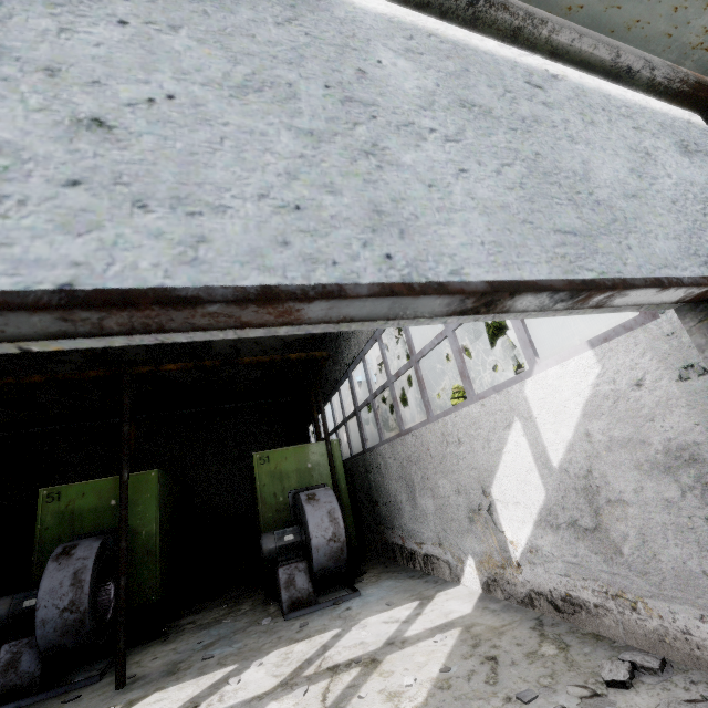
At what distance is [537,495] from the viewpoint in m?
4.15

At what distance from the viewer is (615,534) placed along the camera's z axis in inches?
130

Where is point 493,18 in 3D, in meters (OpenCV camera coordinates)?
(0.40, -0.96, 1.01)

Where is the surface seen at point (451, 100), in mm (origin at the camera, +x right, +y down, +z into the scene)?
(267, -692, 965)

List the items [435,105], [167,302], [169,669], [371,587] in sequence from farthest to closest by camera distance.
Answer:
[371,587] → [169,669] → [435,105] → [167,302]

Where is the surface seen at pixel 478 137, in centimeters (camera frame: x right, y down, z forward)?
(33, -57, 93)

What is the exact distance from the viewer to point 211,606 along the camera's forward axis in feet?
25.9

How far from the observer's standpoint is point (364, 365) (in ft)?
30.6

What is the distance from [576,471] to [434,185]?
3.87 metres

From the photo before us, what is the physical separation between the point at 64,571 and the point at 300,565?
367 cm

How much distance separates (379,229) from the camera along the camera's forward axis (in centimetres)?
71

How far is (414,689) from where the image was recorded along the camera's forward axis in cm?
330

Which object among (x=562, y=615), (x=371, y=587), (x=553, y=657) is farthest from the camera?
(x=371, y=587)

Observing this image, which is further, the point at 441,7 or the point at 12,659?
the point at 12,659

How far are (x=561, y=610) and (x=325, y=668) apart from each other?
9.01 feet

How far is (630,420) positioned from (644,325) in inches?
33.0

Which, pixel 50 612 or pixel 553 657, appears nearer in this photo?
pixel 553 657

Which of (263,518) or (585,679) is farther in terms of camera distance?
(263,518)

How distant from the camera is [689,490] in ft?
8.95

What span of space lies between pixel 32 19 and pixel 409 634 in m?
5.77

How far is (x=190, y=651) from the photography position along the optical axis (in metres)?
5.50

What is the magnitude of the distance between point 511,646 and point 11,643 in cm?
698

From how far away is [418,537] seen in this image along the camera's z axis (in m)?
7.12
